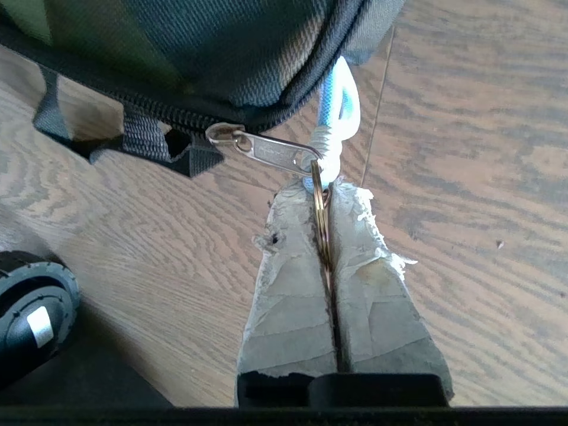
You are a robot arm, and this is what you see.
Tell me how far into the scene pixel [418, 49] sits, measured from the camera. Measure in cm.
22.8
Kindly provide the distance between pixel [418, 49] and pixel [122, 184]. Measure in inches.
11.6
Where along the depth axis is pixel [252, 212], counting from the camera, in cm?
32.9
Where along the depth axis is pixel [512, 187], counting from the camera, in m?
0.239
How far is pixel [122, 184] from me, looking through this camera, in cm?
38.1
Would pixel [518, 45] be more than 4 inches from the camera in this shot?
Yes
